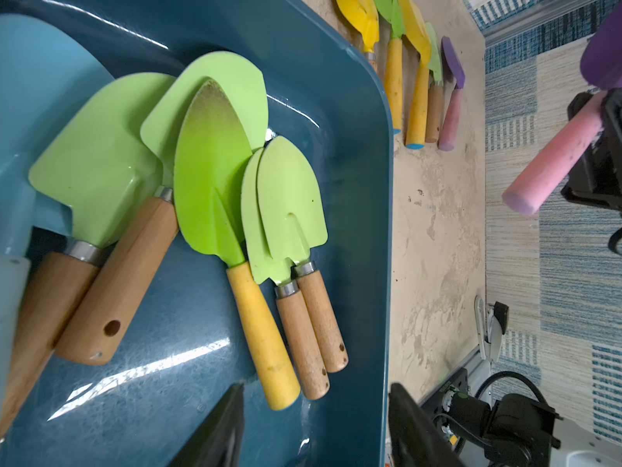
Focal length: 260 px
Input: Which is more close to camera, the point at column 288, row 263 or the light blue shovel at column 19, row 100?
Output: The light blue shovel at column 19, row 100
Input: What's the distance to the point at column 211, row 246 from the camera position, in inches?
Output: 6.9 inches
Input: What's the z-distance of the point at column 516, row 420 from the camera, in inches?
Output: 14.3 inches
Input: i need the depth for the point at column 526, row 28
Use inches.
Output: 23.7 inches
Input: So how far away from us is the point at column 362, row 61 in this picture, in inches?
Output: 7.3 inches
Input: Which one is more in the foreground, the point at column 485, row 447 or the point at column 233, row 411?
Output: The point at column 233, row 411
